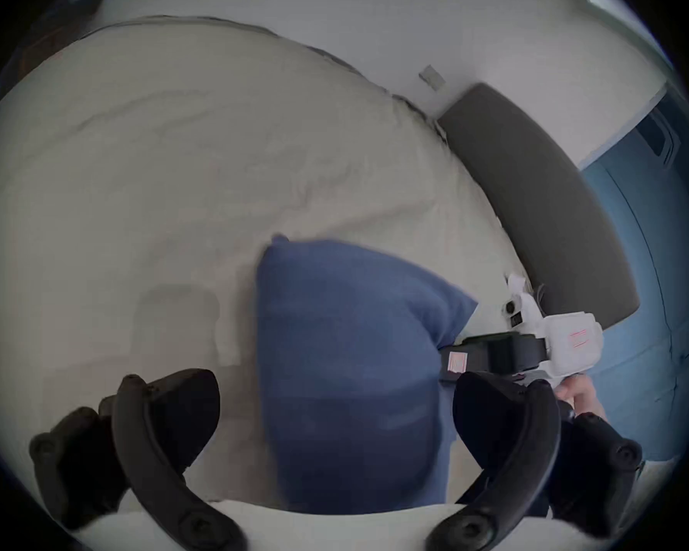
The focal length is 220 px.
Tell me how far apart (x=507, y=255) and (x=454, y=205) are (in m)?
0.282

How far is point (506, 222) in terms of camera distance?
2.685 ft

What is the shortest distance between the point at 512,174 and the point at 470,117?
49.1 cm

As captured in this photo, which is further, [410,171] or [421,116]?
[421,116]

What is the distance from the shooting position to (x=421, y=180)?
13.63 inches

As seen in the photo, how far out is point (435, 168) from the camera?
0.449 metres

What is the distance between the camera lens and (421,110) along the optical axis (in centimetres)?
107.5

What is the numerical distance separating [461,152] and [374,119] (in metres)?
0.967

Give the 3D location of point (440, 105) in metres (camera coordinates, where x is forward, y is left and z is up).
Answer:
(1.064, -0.640, 1.109)

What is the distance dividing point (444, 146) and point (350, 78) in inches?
18.68

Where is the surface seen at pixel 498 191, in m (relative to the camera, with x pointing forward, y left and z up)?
(0.857, -0.759, 0.408)

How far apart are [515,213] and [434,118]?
878mm

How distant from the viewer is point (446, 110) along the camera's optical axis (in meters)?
1.095

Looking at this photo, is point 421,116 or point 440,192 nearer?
point 440,192

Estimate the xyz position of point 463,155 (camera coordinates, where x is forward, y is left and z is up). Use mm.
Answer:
(1015, -689, 677)

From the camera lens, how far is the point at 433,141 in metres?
0.643

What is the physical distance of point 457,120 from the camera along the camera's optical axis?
102.9 centimetres

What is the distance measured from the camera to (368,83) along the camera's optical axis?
67.8cm

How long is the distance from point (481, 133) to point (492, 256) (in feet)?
3.293

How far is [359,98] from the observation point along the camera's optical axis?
0.437 metres
